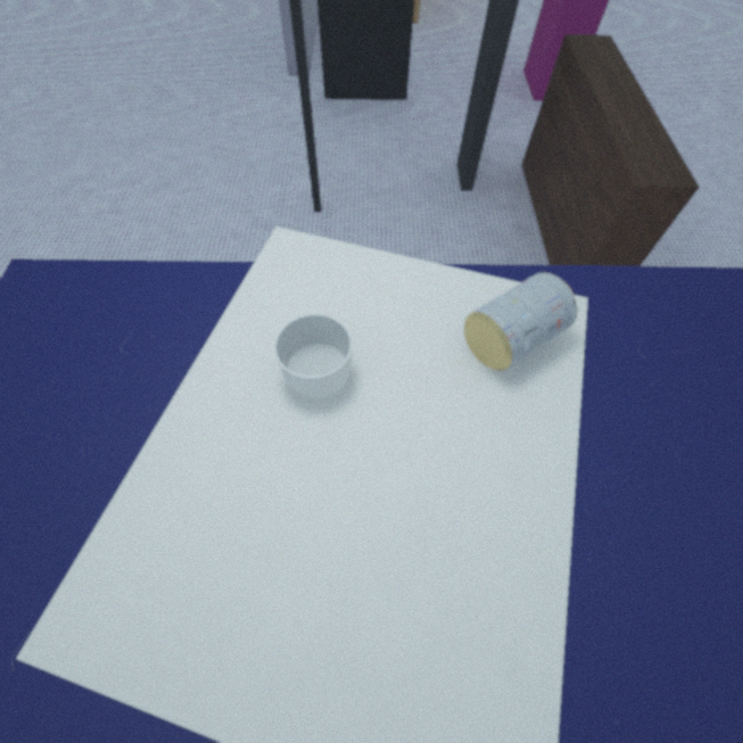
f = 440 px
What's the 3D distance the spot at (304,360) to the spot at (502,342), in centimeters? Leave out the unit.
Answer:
22.1
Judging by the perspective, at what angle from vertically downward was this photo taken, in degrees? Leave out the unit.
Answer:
31
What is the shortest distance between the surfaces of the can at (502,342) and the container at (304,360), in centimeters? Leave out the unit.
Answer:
13.2
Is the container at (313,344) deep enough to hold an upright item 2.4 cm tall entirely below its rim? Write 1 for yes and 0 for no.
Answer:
1
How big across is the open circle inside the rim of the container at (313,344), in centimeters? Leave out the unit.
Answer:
7.8
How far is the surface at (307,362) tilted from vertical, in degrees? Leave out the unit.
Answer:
90
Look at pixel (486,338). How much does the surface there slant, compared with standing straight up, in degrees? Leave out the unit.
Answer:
0
